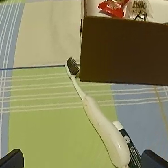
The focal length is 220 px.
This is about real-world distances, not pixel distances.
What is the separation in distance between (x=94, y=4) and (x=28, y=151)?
1.020 feet

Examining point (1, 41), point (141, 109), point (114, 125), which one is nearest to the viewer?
point (114, 125)

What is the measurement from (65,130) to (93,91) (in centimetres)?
7.2

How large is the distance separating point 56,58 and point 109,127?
145mm

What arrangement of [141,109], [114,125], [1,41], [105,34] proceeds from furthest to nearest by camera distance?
[1,41] → [141,109] → [114,125] → [105,34]

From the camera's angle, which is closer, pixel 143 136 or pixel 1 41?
pixel 143 136

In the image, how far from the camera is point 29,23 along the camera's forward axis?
0.379 m

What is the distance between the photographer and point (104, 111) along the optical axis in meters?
0.291

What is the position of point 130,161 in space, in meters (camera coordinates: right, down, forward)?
(0.056, 0.093, 0.243)

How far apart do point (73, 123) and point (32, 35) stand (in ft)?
0.579

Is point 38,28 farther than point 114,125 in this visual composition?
Yes

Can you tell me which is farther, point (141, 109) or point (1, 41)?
point (1, 41)

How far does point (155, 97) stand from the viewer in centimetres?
30.9

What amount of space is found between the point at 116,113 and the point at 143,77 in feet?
0.218

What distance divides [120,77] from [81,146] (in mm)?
113

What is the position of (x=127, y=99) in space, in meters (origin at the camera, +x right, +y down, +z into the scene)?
(0.063, 0.021, 0.304)

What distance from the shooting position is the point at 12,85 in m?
0.305

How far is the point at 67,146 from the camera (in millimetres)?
259

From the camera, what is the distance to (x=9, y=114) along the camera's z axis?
0.911 ft

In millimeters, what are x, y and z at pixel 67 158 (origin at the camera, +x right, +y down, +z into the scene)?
(-20, 90, 250)

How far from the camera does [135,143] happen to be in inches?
10.48

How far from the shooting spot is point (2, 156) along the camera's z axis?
24.5 cm

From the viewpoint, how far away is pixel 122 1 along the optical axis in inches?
15.53
